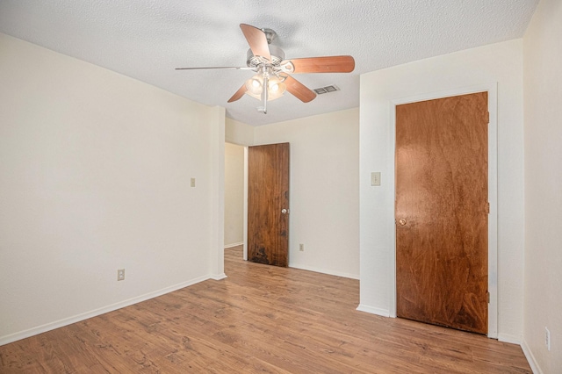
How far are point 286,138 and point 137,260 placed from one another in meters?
2.92

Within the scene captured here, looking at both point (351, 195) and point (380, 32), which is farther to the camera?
point (351, 195)

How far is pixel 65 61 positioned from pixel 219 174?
2036mm

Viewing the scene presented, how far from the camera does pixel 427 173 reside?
2.54 metres

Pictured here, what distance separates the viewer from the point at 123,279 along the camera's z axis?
2936 mm

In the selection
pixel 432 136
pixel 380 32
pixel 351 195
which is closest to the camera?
pixel 380 32

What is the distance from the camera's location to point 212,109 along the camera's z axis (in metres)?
4.00

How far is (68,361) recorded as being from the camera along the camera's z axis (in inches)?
77.0

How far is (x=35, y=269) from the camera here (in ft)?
7.60

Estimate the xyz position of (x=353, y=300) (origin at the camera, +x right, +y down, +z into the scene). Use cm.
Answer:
(81, 128, 309)

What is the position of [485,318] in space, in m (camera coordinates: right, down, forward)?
(1.70, 1.09, 2.29)

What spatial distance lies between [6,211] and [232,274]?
8.72 feet

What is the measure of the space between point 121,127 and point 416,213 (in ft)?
10.3

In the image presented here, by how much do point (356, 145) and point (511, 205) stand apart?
2097mm

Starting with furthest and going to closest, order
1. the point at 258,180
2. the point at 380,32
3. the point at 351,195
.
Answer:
1. the point at 258,180
2. the point at 351,195
3. the point at 380,32

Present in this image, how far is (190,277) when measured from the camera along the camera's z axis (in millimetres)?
3670

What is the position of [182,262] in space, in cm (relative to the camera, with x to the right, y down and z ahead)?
(-128, 98, 357)

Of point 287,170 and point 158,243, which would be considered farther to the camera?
point 287,170

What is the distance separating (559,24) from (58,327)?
418 cm

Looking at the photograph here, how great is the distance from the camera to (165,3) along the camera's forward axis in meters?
1.81

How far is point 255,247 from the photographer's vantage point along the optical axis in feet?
16.1

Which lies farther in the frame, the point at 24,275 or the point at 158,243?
the point at 158,243

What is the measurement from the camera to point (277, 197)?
4684mm
